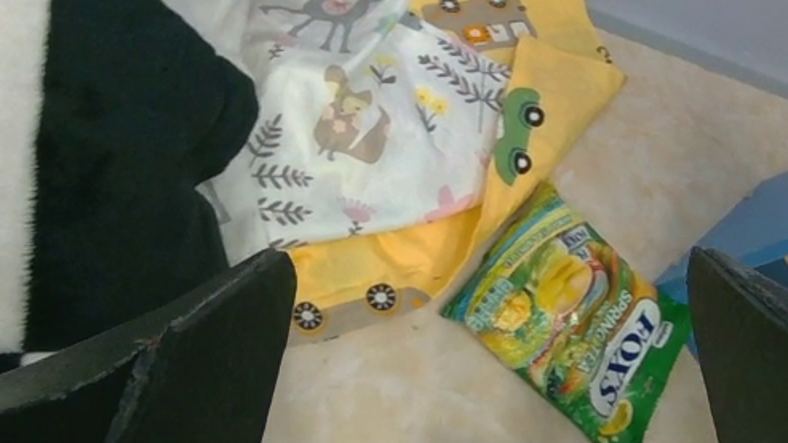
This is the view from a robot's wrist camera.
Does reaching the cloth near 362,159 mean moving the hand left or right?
Left.

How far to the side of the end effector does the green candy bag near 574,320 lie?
Right by 60 millimetres.

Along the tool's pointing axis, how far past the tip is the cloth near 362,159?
Roughly 219 millimetres.

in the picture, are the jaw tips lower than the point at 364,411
No.

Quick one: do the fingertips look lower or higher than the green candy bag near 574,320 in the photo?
Higher.

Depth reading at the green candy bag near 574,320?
Roughly 484 millimetres.

